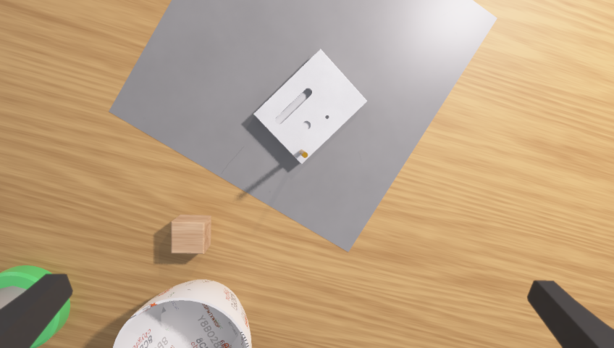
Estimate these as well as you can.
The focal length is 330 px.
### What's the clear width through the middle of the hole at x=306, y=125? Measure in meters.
around 0.009 metres

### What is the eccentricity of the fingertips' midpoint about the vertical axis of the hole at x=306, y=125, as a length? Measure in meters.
around 0.051 metres

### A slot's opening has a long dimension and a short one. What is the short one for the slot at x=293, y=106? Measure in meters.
around 0.009 metres

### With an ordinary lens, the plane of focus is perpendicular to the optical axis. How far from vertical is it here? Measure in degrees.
around 83°

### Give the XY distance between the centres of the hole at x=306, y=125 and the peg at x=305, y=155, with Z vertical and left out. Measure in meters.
around 0.029 metres

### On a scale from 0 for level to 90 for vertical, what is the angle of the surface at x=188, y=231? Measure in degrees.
around 0°

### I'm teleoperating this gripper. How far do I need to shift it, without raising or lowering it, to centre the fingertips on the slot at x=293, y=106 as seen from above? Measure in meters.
around 0.067 metres

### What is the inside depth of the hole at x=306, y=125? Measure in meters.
around 0.003 metres

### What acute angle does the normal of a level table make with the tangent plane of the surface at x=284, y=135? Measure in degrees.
around 90°

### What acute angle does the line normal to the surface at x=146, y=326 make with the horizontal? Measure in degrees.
around 16°

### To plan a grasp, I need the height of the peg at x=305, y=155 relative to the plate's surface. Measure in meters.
around 0.064 metres

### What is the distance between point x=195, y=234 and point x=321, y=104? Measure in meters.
around 0.189 metres

